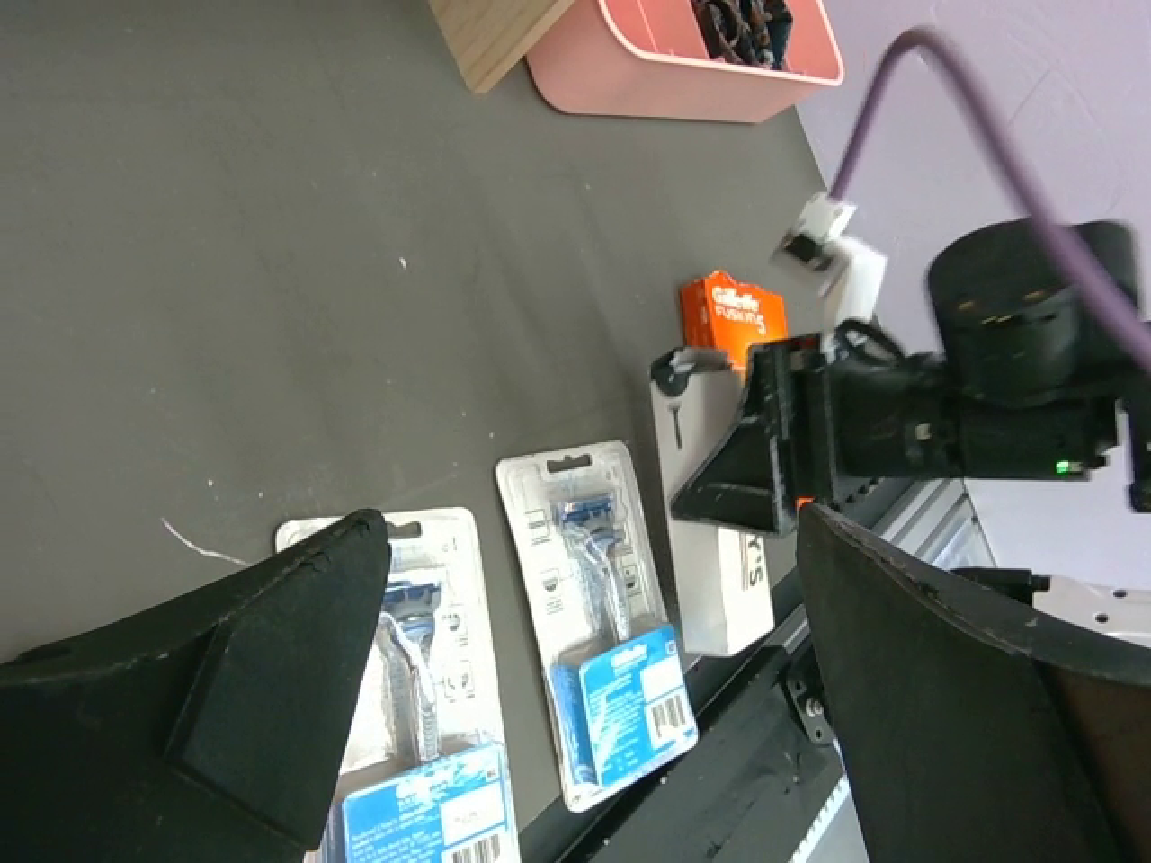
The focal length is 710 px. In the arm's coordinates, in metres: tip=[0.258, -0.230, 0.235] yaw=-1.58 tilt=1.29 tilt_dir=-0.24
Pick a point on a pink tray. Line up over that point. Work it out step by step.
Pink tray: pixel (621, 58)
Going straight down, the gripper lands at: (283, 601)
Offset right in the image: about 0.130 m
Offset up in the image: about 0.331 m
Image right, in the arm's axes = (cos(yaw), sin(yaw)) = (cos(-1.58), sin(-1.58)) = (-0.009, -1.000)
Image up, in the arm's axes = (-sin(yaw), cos(yaw)) = (1.000, -0.009)
Move = offset right * image right + offset up * image up = 0.130 * (-0.009, -1.000) + 0.331 * (1.000, -0.009) = (0.330, -0.133) m
Goal = tip + move = (0.258, -0.230) + (0.330, -0.133) = (0.588, -0.363) m
Distance to move = sqrt(0.330^2 + (-0.133)^2) = 0.356 m
Already lined up (within 0.02 m)? 0.356 >= 0.02, so no
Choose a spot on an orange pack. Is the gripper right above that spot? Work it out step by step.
Orange pack: pixel (732, 315)
Going straight down, the gripper lands at: (283, 601)
Offset right in the image: about 0.288 m
Offset up in the image: about 0.229 m
Image right, in the arm's axes = (cos(yaw), sin(yaw)) = (cos(-1.58), sin(-1.58)) = (-0.009, -1.000)
Image up, in the arm's axes = (-sin(yaw), cos(yaw)) = (1.000, -0.009)
Move = offset right * image right + offset up * image up = 0.288 * (-0.009, -1.000) + 0.229 * (1.000, -0.009) = (0.226, -0.290) m
Goal = tip + move = (0.258, -0.230) + (0.226, -0.290) = (0.484, -0.520) m
Distance to move = sqrt(0.226^2 + (-0.290)^2) = 0.368 m
Lined up (within 0.02 m)? 0.368 >= 0.02, so no
